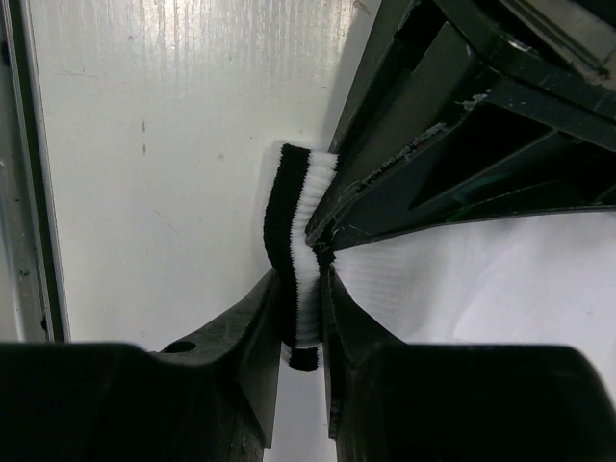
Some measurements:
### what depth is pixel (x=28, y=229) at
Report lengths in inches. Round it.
6 in.

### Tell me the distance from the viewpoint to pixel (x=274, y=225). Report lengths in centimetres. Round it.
13 cm.

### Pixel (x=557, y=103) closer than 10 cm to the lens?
Yes.

